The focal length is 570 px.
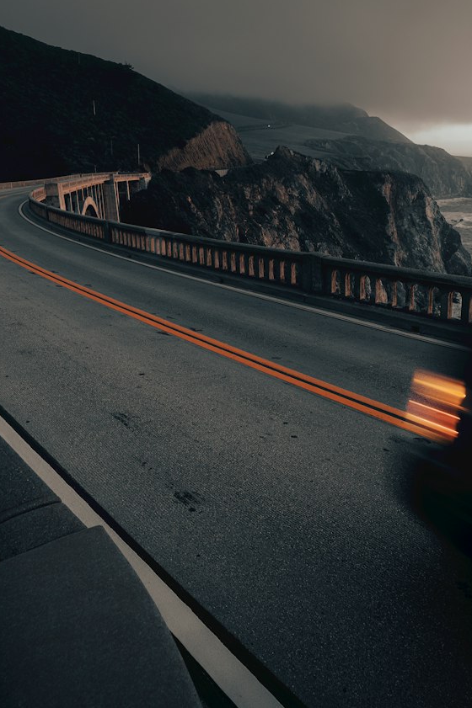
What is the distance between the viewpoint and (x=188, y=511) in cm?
445

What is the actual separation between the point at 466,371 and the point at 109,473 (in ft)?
10.0

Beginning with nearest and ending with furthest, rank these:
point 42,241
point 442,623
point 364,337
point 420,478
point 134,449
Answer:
point 442,623, point 420,478, point 134,449, point 364,337, point 42,241

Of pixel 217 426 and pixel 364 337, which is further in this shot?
pixel 364 337

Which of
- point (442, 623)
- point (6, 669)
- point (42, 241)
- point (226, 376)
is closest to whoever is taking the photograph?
point (6, 669)

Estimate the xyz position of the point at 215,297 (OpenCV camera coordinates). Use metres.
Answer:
(-0.41, -1.21, 12.03)

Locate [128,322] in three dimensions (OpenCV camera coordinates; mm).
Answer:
(-1810, -574, 9941)

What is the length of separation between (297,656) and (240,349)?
5.50 m

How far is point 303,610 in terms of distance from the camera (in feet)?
11.1

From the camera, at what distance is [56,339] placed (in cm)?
898

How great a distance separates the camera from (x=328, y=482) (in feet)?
15.5

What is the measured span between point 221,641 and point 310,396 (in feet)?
11.6

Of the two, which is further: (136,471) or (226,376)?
(226,376)

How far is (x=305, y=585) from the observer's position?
3.60m

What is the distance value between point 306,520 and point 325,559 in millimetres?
443

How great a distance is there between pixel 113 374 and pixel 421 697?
5.40 meters

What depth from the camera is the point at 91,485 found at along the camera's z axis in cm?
487

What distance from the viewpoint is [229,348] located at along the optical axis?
27.6ft

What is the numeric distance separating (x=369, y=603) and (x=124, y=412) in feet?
11.7

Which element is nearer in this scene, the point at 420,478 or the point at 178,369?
the point at 420,478

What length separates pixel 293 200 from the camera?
236 ft

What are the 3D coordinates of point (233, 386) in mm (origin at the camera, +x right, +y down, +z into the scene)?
(-20, 373, 6886)

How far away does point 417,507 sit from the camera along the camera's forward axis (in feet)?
14.0
